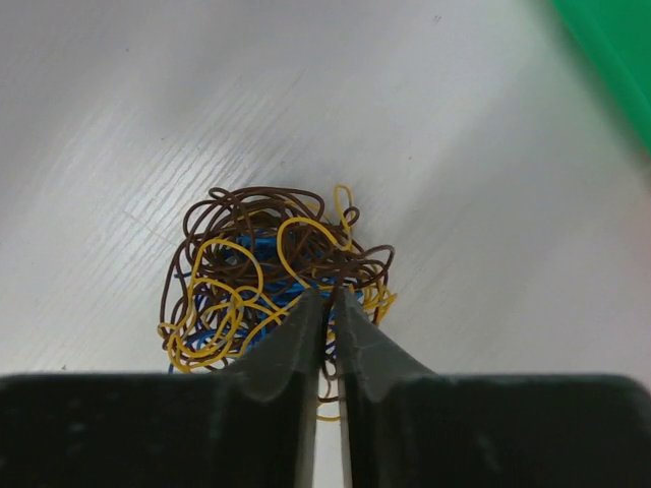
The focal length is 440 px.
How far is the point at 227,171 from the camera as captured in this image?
8.23 inches

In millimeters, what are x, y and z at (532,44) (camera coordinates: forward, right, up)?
(199, 95, 91)

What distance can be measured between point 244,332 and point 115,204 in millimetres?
92

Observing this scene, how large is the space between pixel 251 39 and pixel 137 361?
16.7cm

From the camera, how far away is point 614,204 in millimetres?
210

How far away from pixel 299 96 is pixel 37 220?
0.140 meters

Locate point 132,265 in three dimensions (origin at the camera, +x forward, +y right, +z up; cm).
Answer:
(21.7, -9.5, -1.1)

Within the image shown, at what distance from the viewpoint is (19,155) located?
0.209 m

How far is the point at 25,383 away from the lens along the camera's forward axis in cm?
3.5

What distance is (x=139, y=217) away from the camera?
0.698 feet

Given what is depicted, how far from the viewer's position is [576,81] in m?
0.201

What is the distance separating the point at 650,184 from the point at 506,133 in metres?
0.076

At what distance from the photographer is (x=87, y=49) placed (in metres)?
0.201

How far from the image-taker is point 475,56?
0.200 m

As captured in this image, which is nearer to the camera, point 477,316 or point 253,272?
point 253,272

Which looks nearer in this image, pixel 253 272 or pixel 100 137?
pixel 253 272

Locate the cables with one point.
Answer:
[257, 259]

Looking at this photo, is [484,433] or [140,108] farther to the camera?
[140,108]
